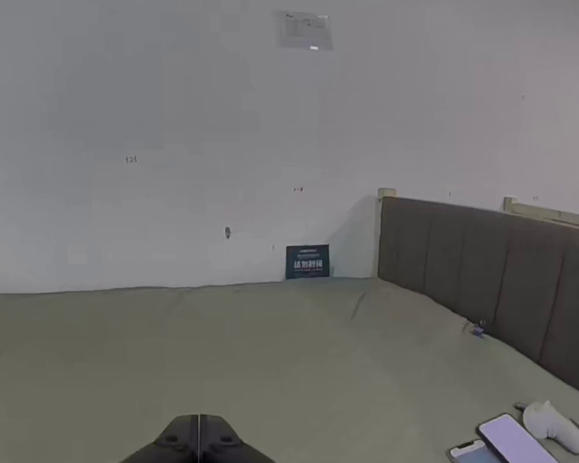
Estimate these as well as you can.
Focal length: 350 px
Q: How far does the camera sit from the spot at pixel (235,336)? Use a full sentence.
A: The distance between the camera and the spot at pixel (235,336) comes out to 76 centimeters.
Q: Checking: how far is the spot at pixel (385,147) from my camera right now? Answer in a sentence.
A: The spot at pixel (385,147) lies at roughly 139 centimeters from the camera.
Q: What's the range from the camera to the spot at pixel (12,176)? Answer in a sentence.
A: The spot at pixel (12,176) has a depth from the camera of 97 centimeters.
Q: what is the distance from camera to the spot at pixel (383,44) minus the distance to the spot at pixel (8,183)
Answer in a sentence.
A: The difference in camera distance, the spot at pixel (383,44) minus the spot at pixel (8,183), is 37 centimeters.
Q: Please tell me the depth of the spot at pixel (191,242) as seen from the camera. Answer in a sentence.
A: By my estimate, the spot at pixel (191,242) is 120 centimeters from the camera.
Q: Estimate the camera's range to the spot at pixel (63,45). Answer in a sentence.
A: The picture puts the spot at pixel (63,45) at a depth of 97 centimeters.
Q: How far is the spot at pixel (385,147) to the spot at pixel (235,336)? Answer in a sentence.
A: Taking depth into account, the spot at pixel (385,147) and the spot at pixel (235,336) are 100 centimeters apart.
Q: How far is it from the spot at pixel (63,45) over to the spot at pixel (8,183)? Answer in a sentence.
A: Going straight from the spot at pixel (63,45) to the spot at pixel (8,183) covers 56 centimeters.
